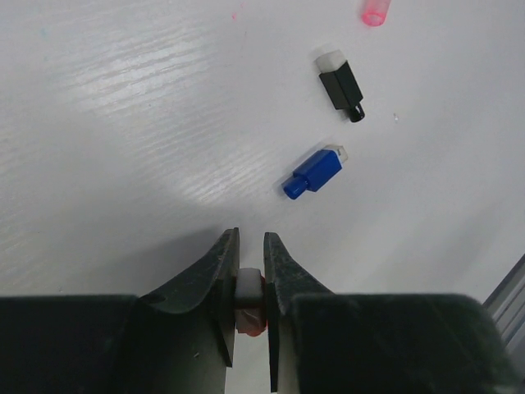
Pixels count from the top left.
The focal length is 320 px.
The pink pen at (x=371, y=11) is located fourteen centimetres from the end effector's fingertips.
